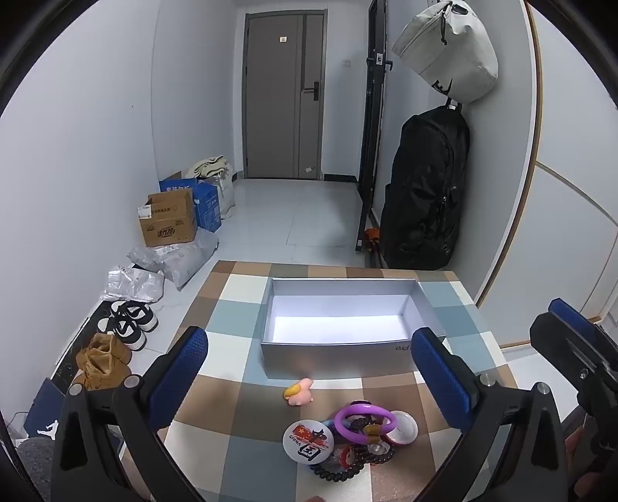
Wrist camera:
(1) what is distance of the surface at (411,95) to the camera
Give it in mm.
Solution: I'd say 757 millimetres.
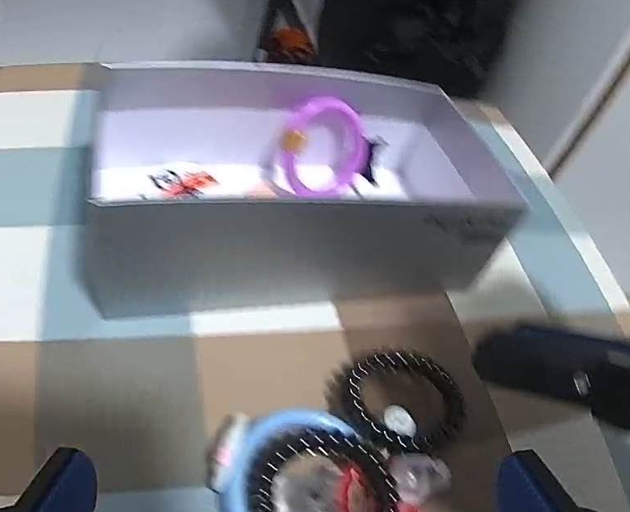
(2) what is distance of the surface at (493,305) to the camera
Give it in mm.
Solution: I'd say 253 millimetres.
